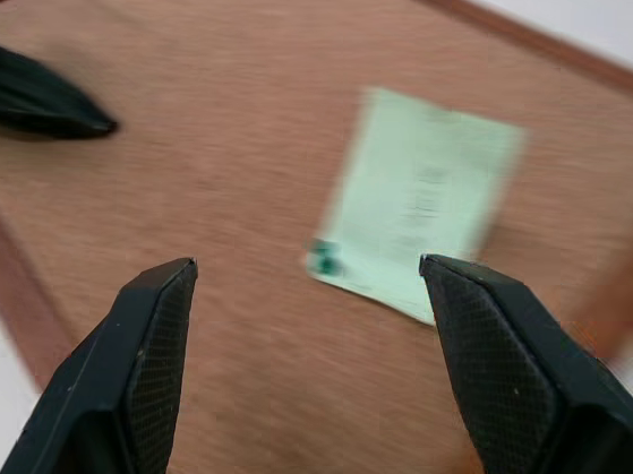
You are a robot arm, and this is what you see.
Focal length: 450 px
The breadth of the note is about 0.06 m.
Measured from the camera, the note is 0.16 m away.
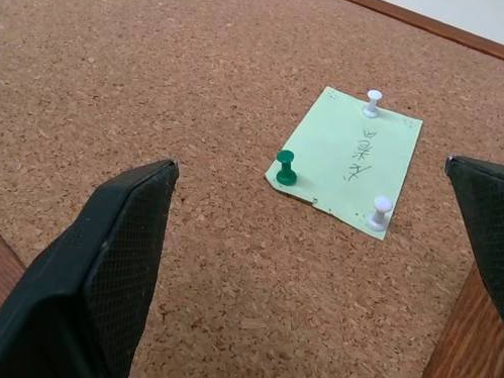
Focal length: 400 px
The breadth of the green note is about 0.05 m.
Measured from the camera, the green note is 0.17 m away.
